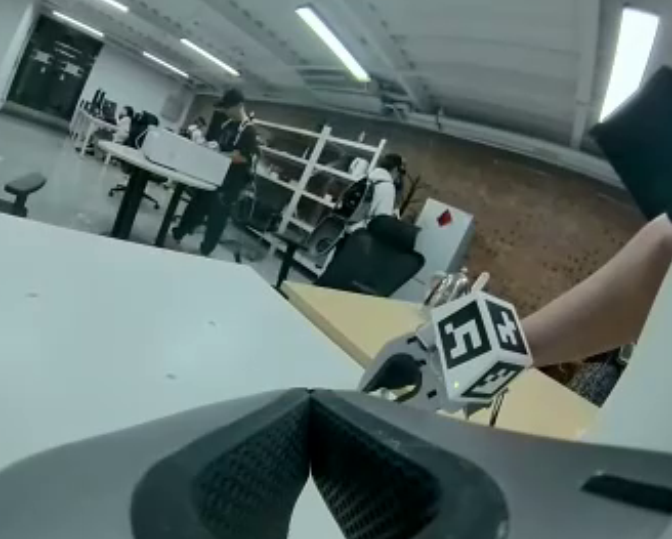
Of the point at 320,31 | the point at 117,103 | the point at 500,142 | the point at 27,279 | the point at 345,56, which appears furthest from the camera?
the point at 117,103

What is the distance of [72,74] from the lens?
11.855ft

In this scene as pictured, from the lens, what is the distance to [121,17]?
348.2 centimetres

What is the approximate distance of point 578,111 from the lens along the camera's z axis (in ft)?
7.051

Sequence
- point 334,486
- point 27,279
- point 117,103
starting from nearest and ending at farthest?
point 334,486 → point 27,279 → point 117,103

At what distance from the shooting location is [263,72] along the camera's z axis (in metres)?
4.497

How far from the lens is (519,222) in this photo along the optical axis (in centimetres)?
315.4

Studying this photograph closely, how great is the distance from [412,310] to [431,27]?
8.655ft

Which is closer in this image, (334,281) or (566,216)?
(334,281)

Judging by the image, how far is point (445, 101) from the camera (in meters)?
3.493

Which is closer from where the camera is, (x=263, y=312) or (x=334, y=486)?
(x=334, y=486)

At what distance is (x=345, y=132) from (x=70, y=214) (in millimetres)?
3612

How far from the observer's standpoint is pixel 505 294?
3143mm

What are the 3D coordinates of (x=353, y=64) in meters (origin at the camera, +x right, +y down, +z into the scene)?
(0.219, -2.103, 2.817)

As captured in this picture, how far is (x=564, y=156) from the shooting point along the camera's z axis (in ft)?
9.062

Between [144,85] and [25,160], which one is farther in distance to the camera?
[144,85]

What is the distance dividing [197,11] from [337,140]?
2.704m

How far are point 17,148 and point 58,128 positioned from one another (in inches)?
69.97

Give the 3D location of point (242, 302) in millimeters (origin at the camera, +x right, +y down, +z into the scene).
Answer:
(-165, 60, 538)

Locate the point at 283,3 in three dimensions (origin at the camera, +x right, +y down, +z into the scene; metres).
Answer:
(-0.500, -2.863, 2.623)

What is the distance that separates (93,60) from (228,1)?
3.057 metres

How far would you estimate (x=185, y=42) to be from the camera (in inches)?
149.47

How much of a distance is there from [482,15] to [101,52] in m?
5.587
